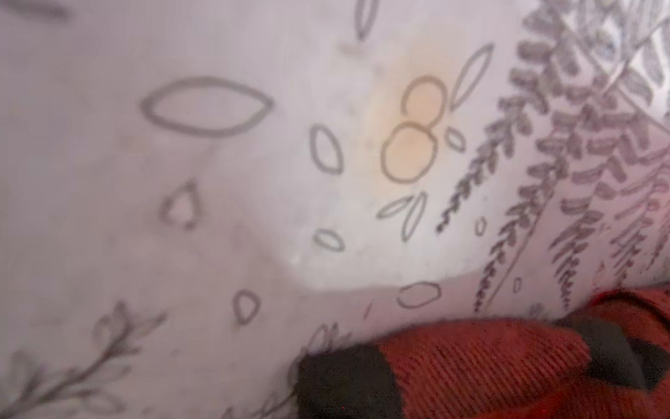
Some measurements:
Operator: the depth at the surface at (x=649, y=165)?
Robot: Looks like 8.7 cm.
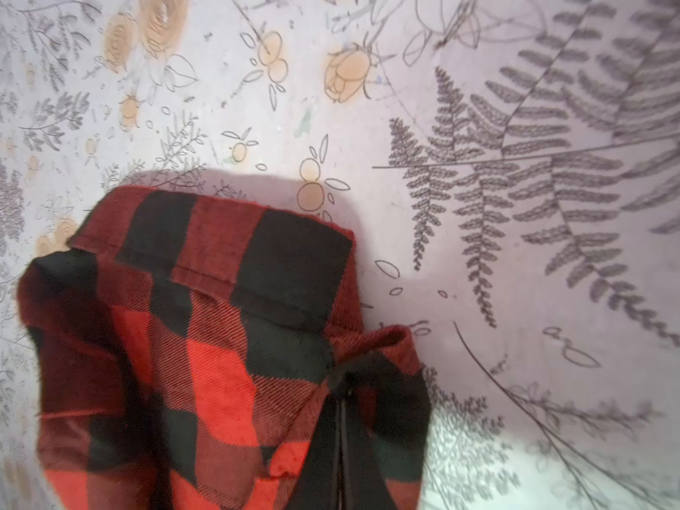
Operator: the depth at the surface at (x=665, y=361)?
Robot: Looks like 7.3 cm.
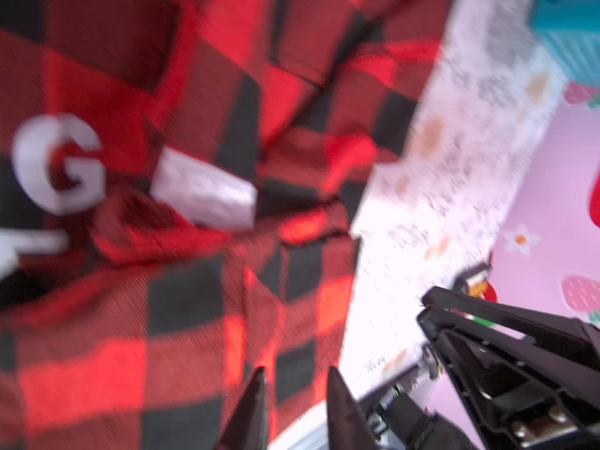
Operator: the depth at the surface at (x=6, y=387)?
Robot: Looks like 9.0 cm.
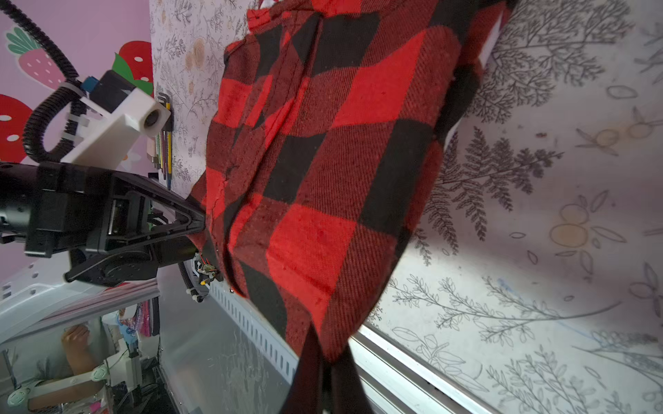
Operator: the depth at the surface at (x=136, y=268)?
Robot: Looks like 32.7 cm.
